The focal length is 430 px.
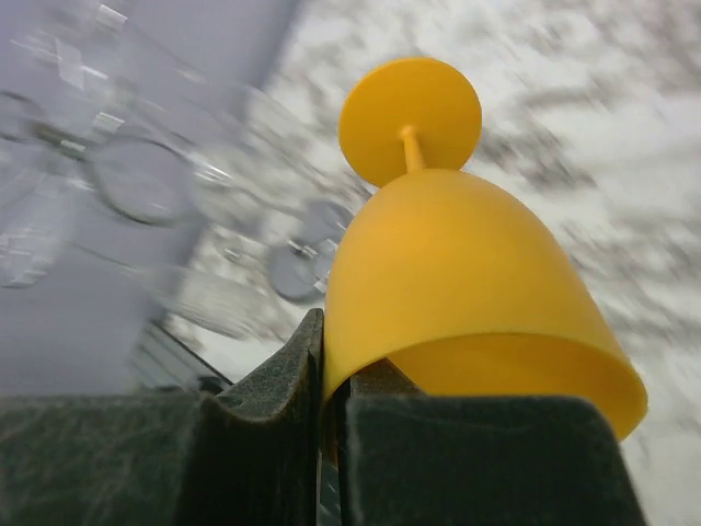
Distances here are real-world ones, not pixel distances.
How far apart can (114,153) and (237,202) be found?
0.619ft

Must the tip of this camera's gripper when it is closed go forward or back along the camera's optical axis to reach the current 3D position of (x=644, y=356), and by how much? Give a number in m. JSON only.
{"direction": "forward", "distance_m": 0.206}

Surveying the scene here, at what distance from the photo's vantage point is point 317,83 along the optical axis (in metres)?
0.667

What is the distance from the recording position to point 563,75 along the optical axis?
45.6 cm

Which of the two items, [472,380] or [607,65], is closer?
[472,380]

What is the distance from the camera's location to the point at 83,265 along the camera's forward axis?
645mm

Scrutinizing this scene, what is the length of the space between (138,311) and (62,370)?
0.139 meters

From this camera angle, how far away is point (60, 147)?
22.82 inches

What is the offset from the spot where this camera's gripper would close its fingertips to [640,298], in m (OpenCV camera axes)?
(0.255, 0.011, 0.218)

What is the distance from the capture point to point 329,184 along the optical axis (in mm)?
599

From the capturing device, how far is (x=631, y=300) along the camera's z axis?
370 mm

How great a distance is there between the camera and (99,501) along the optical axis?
0.098ft

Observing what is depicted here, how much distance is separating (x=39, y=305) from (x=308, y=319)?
2.146 ft

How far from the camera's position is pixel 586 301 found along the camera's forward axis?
0.102 metres

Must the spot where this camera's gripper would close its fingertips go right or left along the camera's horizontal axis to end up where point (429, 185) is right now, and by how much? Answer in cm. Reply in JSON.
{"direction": "right", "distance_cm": 3.1}

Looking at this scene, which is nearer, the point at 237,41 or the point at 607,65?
the point at 607,65

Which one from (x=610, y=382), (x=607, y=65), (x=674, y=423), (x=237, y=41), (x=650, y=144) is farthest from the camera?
(x=237, y=41)

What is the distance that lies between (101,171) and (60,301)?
0.668 ft

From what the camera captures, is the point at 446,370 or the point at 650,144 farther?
the point at 650,144

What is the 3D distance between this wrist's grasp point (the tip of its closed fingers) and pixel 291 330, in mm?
430

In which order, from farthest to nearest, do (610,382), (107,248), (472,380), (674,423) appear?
(107,248) > (674,423) > (472,380) > (610,382)

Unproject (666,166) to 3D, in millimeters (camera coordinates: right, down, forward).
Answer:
(282, -89, 382)

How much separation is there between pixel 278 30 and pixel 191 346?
578mm

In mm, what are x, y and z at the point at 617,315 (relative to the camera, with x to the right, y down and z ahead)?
(232, 44, 374)

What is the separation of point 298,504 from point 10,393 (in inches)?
29.52

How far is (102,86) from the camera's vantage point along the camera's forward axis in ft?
1.956

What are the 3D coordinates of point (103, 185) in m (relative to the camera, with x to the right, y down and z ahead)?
(-0.369, -0.118, 0.634)
